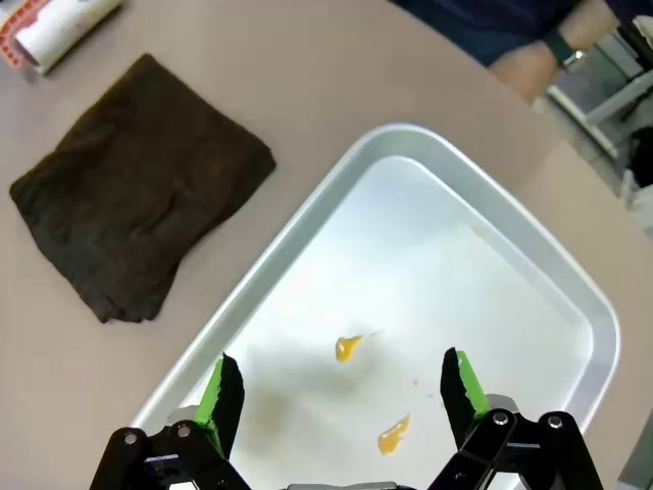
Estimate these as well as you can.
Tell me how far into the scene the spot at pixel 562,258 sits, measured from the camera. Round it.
roughly 0.26m
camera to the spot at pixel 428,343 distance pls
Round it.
roughly 0.25m
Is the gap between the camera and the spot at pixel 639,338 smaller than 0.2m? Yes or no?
no
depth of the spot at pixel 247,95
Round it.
roughly 0.27m
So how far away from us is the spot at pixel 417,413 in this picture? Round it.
roughly 0.24m
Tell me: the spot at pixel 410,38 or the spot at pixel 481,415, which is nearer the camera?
the spot at pixel 481,415
